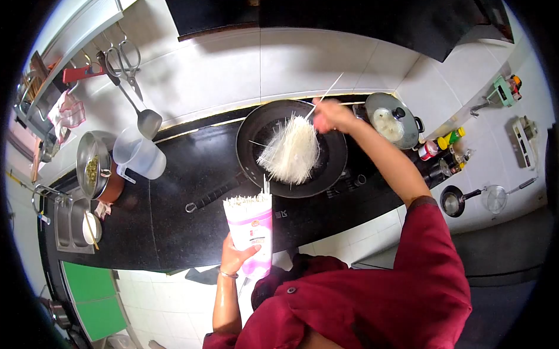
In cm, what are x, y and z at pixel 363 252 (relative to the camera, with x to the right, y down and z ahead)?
(68.0, 63.7, 127.1)

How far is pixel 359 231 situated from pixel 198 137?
1318 mm

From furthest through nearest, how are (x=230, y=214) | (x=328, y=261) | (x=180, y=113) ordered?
(x=180, y=113) → (x=328, y=261) → (x=230, y=214)

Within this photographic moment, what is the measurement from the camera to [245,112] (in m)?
0.73

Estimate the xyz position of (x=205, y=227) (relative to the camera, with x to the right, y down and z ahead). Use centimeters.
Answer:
(-27.0, 19.4, 60.2)

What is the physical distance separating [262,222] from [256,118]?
378 mm

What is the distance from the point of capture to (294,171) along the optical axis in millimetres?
589

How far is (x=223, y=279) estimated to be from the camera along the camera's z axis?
35.8cm

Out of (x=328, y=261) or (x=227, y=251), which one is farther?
(x=328, y=261)

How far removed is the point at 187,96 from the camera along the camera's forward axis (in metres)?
0.55

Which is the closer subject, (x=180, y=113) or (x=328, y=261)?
(x=328, y=261)

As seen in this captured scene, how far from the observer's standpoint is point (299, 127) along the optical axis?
650 millimetres

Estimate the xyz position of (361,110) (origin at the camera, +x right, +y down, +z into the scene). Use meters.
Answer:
(0.293, -0.227, 0.571)

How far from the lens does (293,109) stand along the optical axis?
63.3cm

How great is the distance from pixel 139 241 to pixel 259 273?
1.755 feet

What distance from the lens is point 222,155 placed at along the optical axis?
28.20 inches

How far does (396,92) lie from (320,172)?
717 millimetres

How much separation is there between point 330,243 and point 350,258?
0.21 metres

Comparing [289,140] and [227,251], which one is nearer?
[227,251]

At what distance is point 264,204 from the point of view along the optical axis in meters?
0.35

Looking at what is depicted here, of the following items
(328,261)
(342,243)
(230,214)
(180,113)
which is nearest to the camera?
(230,214)

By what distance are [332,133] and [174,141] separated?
664 mm

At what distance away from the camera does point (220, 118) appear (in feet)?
2.35
